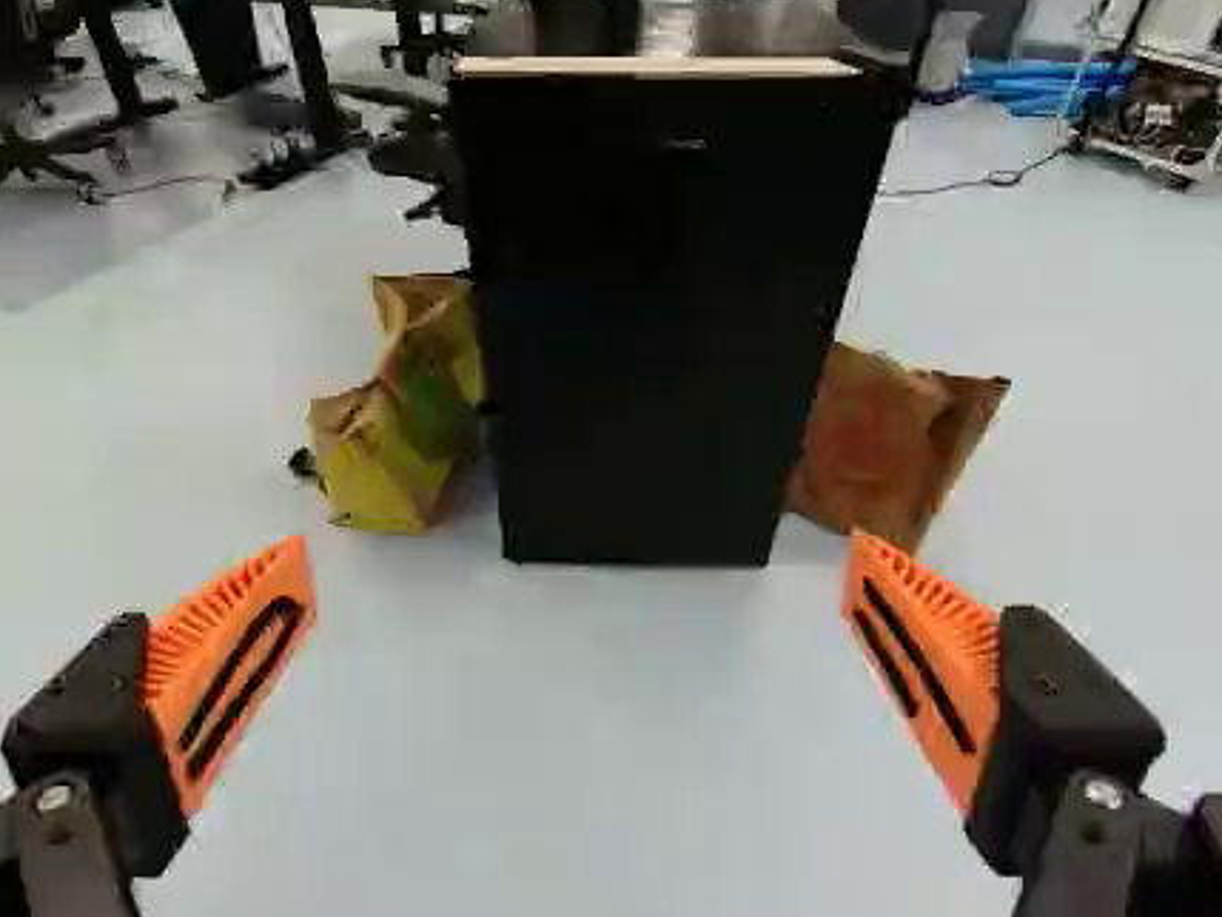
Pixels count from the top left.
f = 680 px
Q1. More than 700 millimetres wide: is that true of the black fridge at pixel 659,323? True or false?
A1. False

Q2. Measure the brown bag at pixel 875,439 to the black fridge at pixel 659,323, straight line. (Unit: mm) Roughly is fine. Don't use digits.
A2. Five hundred twenty-eight millimetres

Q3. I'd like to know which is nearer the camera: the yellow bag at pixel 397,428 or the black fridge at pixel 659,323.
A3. The black fridge

